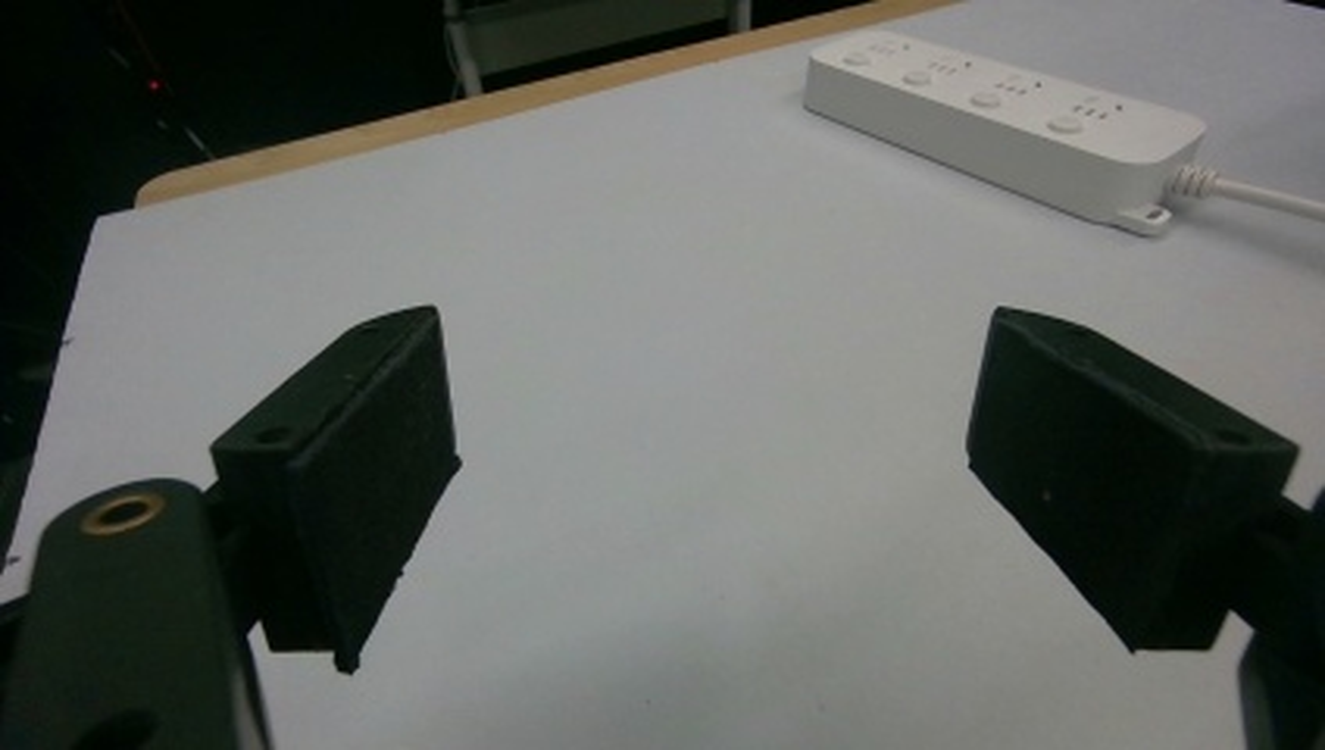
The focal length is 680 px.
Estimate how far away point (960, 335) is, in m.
0.270
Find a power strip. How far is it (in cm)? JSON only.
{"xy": [1064, 142], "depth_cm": 31.4}
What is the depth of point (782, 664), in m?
0.182
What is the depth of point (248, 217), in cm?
38.9
